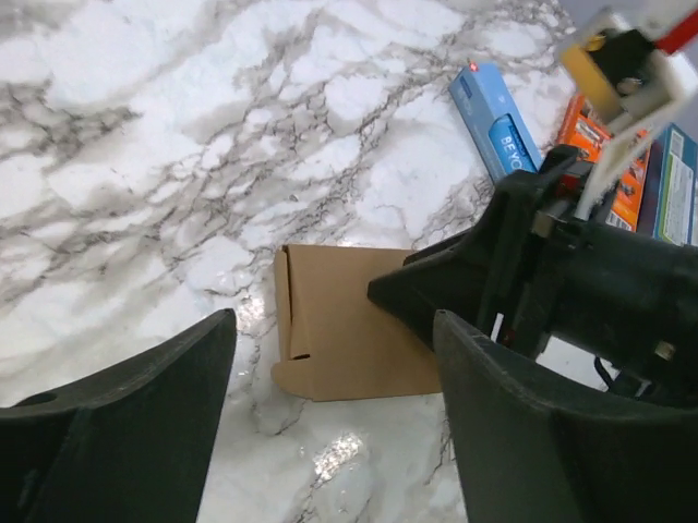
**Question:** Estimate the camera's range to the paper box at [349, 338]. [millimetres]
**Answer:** Depth: 243 millimetres.

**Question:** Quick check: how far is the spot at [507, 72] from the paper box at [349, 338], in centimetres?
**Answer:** That's roughly 37.2 centimetres.

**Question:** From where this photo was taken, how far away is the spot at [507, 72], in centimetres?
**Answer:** It's roughly 45.9 centimetres from the lens.

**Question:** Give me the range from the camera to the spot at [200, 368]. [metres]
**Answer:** About 0.110 metres.

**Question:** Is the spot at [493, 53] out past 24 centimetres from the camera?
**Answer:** Yes.

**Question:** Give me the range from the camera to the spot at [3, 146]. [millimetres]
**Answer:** Somewhere near 251 millimetres.

